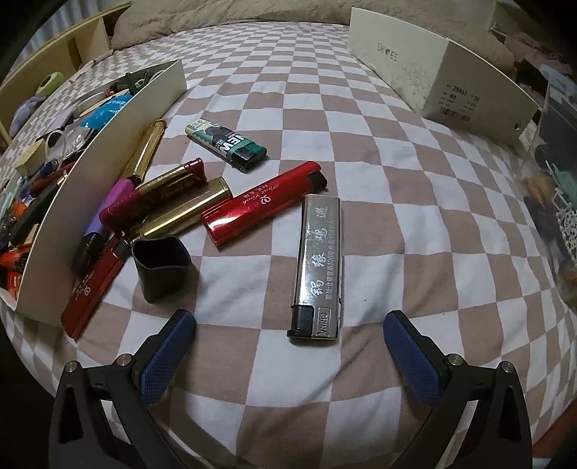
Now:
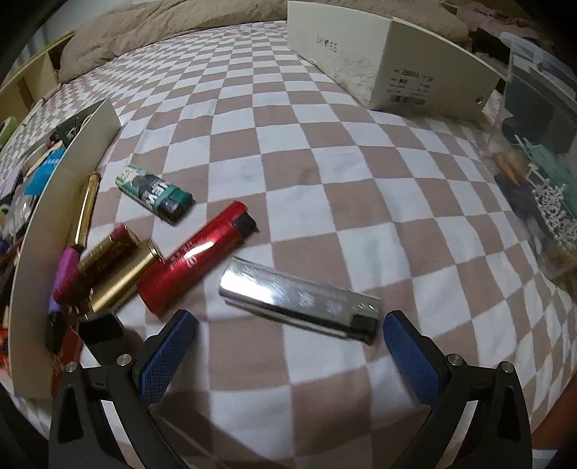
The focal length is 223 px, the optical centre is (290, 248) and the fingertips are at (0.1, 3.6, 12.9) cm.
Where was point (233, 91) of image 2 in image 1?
[300, 78]
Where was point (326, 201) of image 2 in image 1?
[385, 179]
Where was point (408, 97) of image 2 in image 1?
[456, 112]
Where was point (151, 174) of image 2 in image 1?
[225, 127]
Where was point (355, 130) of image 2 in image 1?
[409, 130]
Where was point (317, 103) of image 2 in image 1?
[377, 102]
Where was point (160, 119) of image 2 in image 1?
[230, 88]
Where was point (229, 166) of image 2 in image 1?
[300, 135]
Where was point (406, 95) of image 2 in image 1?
[454, 110]
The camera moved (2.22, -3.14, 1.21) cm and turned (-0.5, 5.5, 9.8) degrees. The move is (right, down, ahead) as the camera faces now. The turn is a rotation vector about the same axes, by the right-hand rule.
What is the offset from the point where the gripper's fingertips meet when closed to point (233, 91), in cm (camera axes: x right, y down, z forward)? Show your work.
Same point in image 1: (300, 78)
Lens distortion: too large to triangulate
Depth by eye ≈ 20.8 cm
Right of the camera ≈ -6.8 cm
Down from the camera ≈ -18.5 cm
Offset = (right, down, depth) − fingertips = (-6.8, -18.5, 20.8) − (0.1, 3.6, 12.9) = (-6.9, -22.1, 7.9) cm
Is that point where the fingertips would close? no
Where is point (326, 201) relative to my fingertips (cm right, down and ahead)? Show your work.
Same point in image 1: (385, 179)
Lens distortion: too large to triangulate
Depth by eye ≈ 13.9 cm
Right of the camera = (x − centre x) × depth / focal length = (326 − 290) × 13.9 / 223 = 2.2 cm
Down from the camera = (y − centre y) × depth / focal length = (201 − 248) × 13.9 / 223 = -2.9 cm
Offset = (right, down, depth) − fingertips = (2.2, -2.9, 13.9) − (0.1, 3.6, 12.9) = (2.1, -6.5, 1.0) cm
Is that point where the fingertips would close? no
